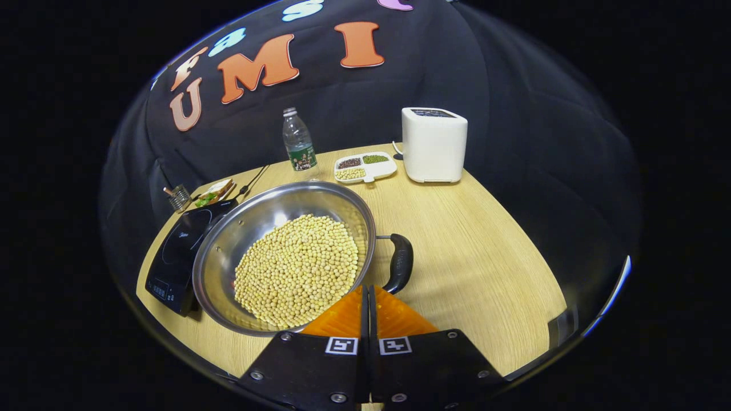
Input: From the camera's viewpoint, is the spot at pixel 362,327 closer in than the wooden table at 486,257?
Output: Yes
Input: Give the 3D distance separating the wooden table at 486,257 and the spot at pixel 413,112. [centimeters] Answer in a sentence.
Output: From the wooden table at 486,257 to the spot at pixel 413,112 it is 35.8 centimetres.
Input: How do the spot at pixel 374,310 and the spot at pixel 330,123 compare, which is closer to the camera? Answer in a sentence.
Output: Of the spot at pixel 374,310 and the spot at pixel 330,123, the one in front from the camera's view is the spot at pixel 374,310.
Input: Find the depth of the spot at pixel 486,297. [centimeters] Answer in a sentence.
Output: Looking through the camera, the spot at pixel 486,297 is about 16.1 centimetres away.
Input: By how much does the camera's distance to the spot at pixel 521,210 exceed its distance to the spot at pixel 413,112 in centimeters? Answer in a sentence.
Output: Seen from the camera, the spot at pixel 521,210 lies further off than the spot at pixel 413,112 by about 21.8 centimetres.
